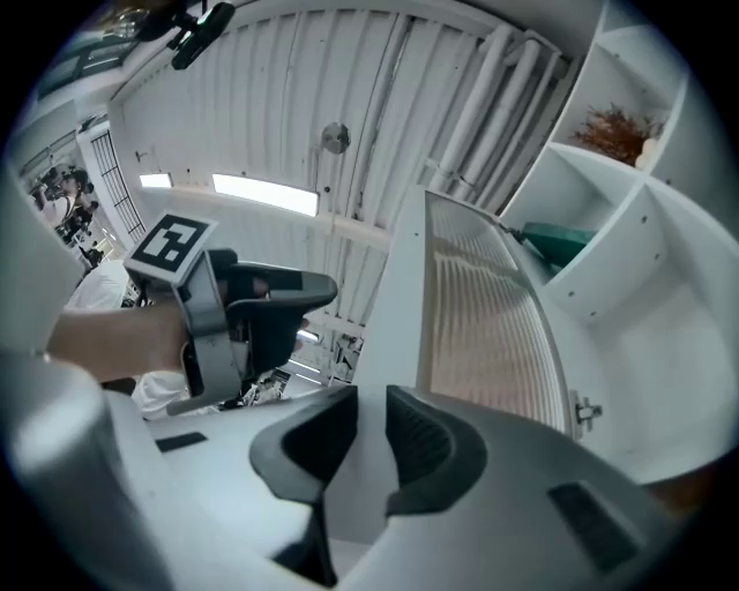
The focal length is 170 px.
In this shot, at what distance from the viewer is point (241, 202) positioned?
148.3cm

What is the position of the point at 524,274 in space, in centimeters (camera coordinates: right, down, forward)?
(29.7, -4.6, 26.7)

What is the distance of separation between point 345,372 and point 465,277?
378.3cm

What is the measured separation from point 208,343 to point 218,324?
17 millimetres

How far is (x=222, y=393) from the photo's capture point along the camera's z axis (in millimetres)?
90

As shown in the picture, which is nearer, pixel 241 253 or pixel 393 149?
pixel 393 149

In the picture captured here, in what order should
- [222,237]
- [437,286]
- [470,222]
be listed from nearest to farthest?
[437,286] → [470,222] → [222,237]

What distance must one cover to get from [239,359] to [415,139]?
1.579 metres

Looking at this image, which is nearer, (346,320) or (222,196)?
(222,196)

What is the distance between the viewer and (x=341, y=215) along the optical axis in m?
1.616

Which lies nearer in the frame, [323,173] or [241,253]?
[323,173]

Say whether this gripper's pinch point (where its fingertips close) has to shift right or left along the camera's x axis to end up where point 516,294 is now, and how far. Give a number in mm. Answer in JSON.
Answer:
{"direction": "right", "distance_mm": 233}

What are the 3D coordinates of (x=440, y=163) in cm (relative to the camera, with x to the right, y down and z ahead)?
(41.4, -78.3, 82.1)

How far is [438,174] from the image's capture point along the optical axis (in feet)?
2.845

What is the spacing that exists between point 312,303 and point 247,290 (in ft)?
0.186

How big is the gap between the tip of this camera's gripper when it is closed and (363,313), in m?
2.773

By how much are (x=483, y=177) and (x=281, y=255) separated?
241.7cm

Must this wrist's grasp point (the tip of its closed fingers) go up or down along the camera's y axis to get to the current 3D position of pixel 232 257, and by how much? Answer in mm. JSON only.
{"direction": "up", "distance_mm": 84}

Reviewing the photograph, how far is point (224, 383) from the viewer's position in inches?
3.66

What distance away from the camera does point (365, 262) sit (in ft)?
6.747

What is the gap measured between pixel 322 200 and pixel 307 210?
37.8cm

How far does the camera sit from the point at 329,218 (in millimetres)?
1505

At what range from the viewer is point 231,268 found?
0.381 ft

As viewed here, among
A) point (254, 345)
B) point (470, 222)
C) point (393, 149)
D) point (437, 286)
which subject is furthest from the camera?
point (393, 149)

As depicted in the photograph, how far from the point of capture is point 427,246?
231 millimetres

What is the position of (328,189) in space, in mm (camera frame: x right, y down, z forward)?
(-374, -999, 1434)

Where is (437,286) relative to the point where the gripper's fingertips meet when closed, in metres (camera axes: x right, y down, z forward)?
(0.081, -0.065, 0.077)
